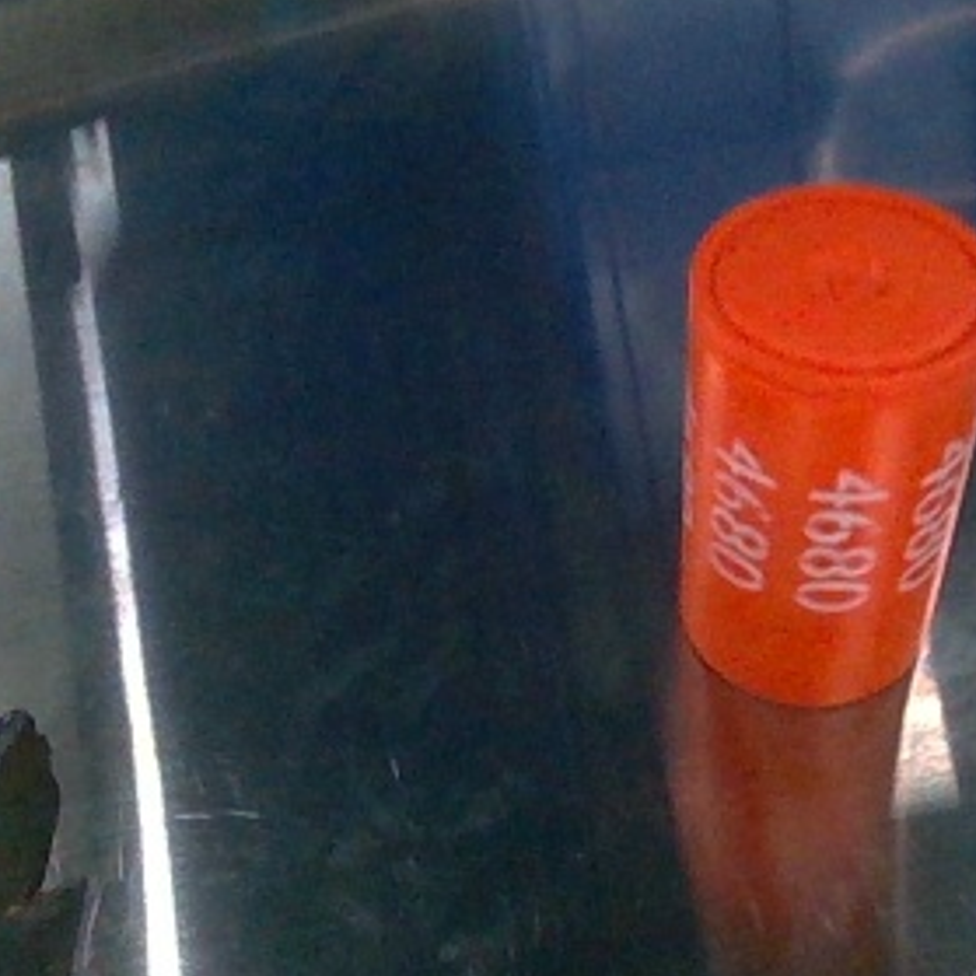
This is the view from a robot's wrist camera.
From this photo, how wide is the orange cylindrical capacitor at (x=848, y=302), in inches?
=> 1.8 inches
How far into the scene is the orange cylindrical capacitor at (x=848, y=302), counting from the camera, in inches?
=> 8.6 inches
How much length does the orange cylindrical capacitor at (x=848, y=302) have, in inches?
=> 3.7 inches
